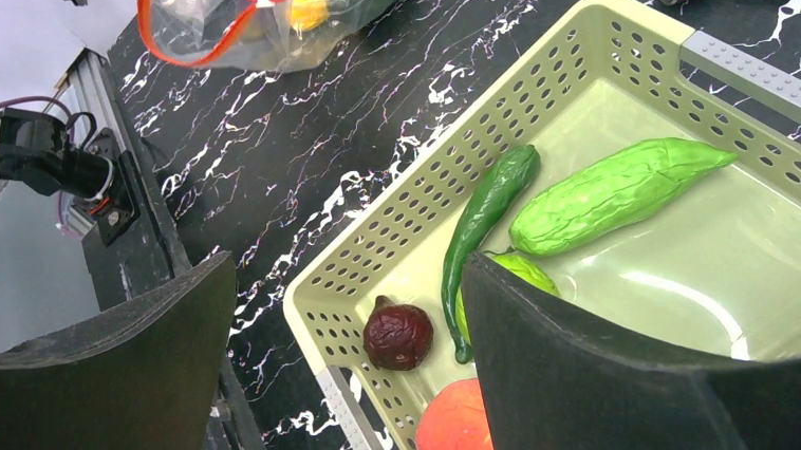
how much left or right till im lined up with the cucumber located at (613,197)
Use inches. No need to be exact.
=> 6 in right
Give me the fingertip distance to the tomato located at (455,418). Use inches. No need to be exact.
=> approx. 7 in
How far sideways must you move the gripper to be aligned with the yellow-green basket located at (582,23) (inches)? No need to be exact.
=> 6 in right
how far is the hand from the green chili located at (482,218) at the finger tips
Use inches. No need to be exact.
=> approx. 8 in
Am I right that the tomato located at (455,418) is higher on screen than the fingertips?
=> no
